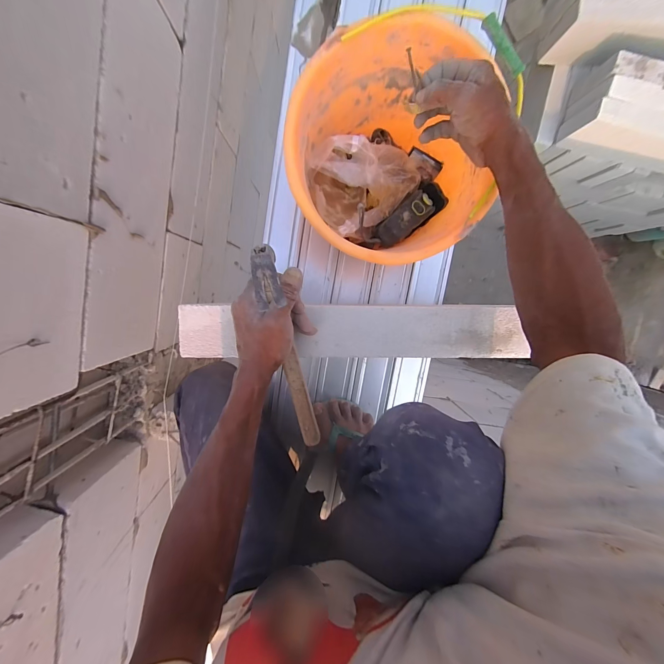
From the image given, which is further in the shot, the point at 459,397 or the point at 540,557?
the point at 459,397

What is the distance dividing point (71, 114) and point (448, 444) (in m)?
0.56

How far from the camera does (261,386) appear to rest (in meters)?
0.35

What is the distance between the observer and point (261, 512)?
0.45m

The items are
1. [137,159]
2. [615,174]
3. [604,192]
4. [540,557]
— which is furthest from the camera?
[604,192]

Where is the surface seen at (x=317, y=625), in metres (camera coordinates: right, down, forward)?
(-0.014, 0.268, 0.268)

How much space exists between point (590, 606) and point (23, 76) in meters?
0.62

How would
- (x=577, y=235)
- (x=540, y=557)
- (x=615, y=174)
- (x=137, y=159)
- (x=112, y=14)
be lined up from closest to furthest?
(x=540, y=557), (x=577, y=235), (x=112, y=14), (x=137, y=159), (x=615, y=174)

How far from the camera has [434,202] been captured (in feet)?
1.60

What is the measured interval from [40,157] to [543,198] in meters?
0.56

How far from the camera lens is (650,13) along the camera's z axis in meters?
0.96

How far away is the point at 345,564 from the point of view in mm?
360

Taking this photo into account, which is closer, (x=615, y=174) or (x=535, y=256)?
(x=535, y=256)

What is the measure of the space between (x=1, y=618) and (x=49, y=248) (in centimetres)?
48.5

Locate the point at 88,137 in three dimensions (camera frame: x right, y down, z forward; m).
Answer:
(-0.320, -0.255, 0.386)

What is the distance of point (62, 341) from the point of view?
40.3 cm

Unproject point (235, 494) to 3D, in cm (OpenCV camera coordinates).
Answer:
(-10.6, 17.7, 32.2)

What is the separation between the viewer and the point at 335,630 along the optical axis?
273 mm

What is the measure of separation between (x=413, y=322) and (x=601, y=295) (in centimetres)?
20.1

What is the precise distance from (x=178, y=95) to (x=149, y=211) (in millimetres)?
237

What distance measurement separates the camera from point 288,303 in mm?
348

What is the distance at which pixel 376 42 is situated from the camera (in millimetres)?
380

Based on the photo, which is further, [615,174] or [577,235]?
[615,174]
